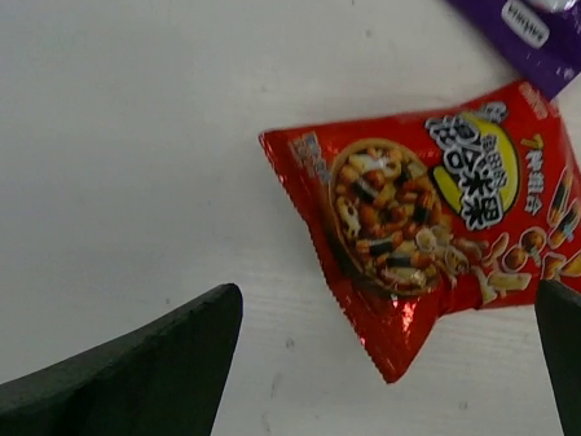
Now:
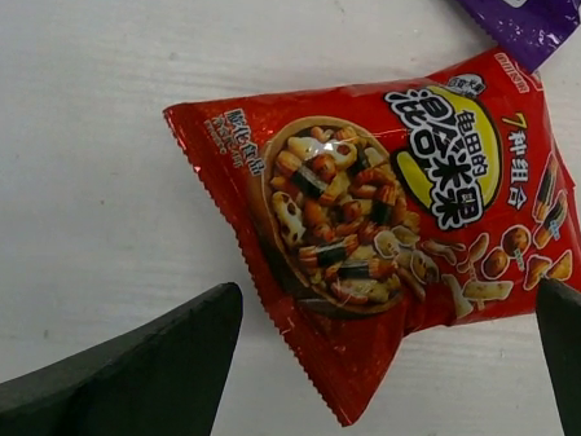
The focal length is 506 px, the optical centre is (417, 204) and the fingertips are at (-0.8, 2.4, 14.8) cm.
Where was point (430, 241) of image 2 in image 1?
[461, 239]
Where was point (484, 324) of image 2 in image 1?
[508, 310]
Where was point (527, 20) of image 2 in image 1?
[546, 57]
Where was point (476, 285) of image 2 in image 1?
[499, 276]
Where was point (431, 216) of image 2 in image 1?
[460, 219]
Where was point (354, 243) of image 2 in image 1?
[399, 239]
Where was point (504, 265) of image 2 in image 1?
[522, 261]
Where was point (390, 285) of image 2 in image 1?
[427, 273]
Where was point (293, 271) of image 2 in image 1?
[351, 259]
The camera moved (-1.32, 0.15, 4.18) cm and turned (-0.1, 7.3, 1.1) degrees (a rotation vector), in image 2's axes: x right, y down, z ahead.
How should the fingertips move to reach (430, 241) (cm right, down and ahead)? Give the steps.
In image 1: (461, 239)
Lens distortion: small
Corrected for the turn = (461, 239) rotated by (0.1, -7.3, -1.1) degrees = (397, 238)
Shift in x = 397 - 430 = -33 px
Pixels from centre = 397 - 417 = -20 px
Depth = (focal length * move right - pixels from centre * move ahead) / shift = (506 * (-1.32) - (-20) * 4.18) / (-33) = (-667.92 - (-83.6)) / (-33) = -584.32 / (-33) = 17.7 cm
Right of the camera = (x - centre x) * depth / focal length = (430 - 417) * 17.7 / 506 = 0.5 cm
Down from the camera = (y - centre y) * depth / focal length = (241 - 204) * 17.7 / 506 = 1.3 cm
From the fingertips = (right, down, depth) - fingertips = (0.5, 1.3, 17.7) - (-0.8, 2.4, 14.8) = (1.3, -1.1, 2.9) cm
Is that point where the fingertips would close? no
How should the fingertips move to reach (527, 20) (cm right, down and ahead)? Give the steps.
In image 1: (546, 57)
Lens distortion: small
Corrected for the turn = (546, 57) rotated by (0.1, -7.3, -1.1) degrees = (476, 58)
Shift in x = 476 - 527 = -51 px
Pixels from centre = 476 - 417 = 59 px
Depth = (focal length * move right - pixels from centre * move ahead) / shift = (506 * (-1.32) - 59 * 4.18) / (-51) = (-667.92 - 246.62) / (-51) = -914.54 / (-51) = 17.9 cm
Right of the camera = (x - centre x) * depth / focal length = (527 - 417) * 17.9 / 506 = 3.9 cm
Down from the camera = (y - centre y) * depth / focal length = (20 - 204) * 17.9 / 506 = -6.5 cm
From the fingertips = (right, down, depth) - fingertips = (3.9, -6.5, 17.9) - (-0.8, 2.4, 14.8) = (4.7, -8.9, 3.1) cm
Is that point where the fingertips would close? no
